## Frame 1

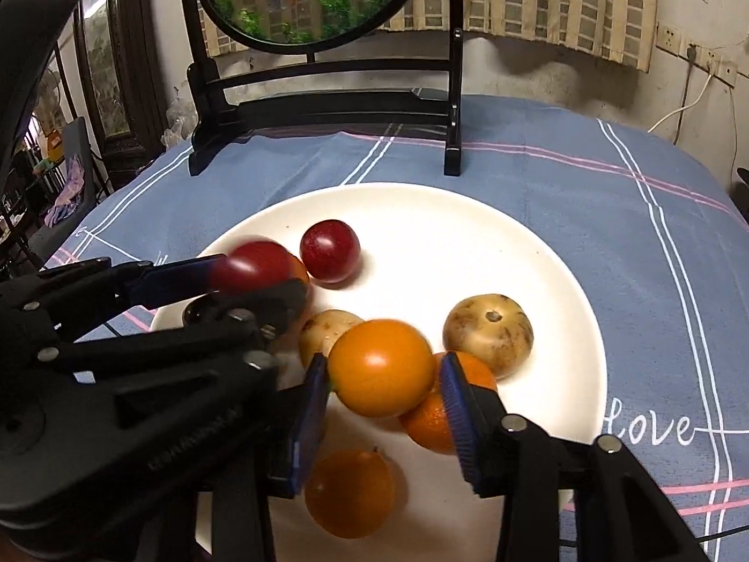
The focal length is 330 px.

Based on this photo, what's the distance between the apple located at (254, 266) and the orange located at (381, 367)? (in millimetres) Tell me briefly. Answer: Best guess: 84 mm.
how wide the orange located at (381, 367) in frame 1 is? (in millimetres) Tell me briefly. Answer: 34 mm, roughly.
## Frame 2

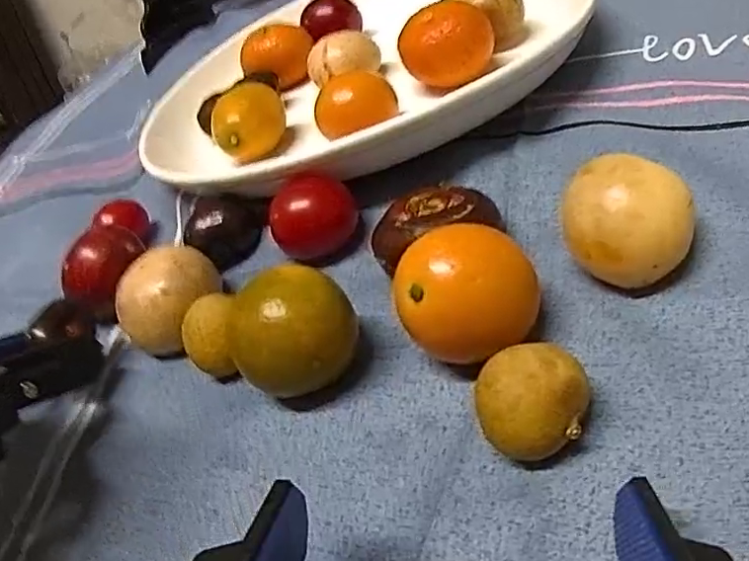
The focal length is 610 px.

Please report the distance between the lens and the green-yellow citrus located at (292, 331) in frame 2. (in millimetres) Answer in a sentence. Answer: It's roughly 157 mm from the lens.
